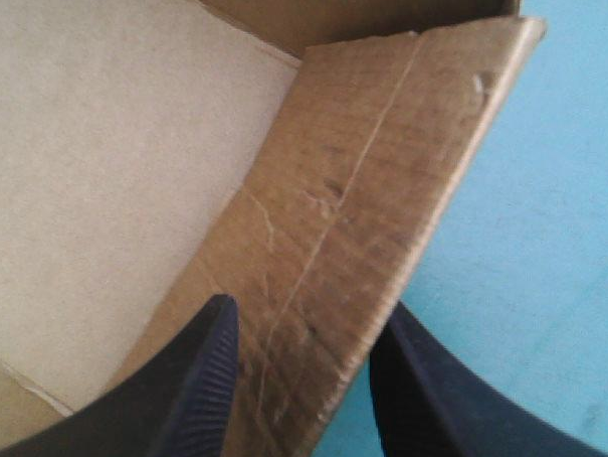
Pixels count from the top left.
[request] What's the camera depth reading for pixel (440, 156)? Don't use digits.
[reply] ten centimetres
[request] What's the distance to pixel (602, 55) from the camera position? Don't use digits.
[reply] twenty centimetres
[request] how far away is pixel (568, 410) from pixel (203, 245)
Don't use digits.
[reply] sixteen centimetres
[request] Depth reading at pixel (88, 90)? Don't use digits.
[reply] twenty-one centimetres
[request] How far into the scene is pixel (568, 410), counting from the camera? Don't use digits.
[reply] twenty centimetres
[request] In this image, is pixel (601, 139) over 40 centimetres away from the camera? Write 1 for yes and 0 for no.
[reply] 0
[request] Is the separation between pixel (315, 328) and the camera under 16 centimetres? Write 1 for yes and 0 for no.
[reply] 1
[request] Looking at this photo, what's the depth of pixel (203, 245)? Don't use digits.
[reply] twenty centimetres
